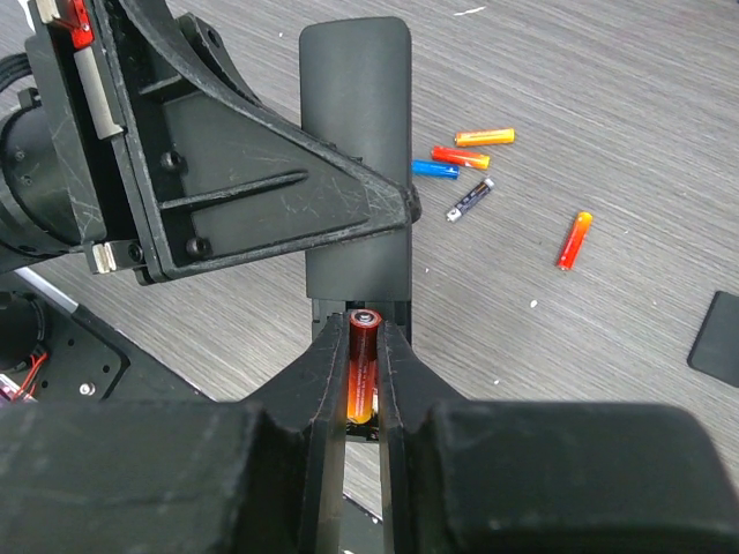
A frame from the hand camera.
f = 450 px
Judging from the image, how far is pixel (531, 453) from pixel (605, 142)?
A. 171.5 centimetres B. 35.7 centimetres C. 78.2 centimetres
B
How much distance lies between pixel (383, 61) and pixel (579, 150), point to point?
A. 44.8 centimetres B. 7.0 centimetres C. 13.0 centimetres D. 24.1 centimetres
D
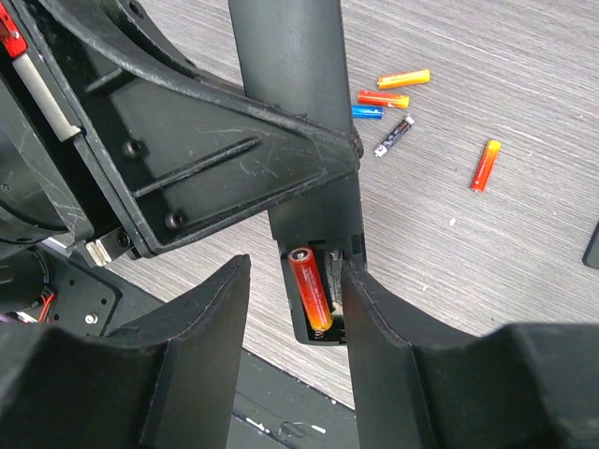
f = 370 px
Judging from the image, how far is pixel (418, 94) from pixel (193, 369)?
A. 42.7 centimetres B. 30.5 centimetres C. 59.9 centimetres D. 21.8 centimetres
B
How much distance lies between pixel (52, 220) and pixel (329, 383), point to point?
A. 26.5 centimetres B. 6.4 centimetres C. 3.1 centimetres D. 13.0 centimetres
A
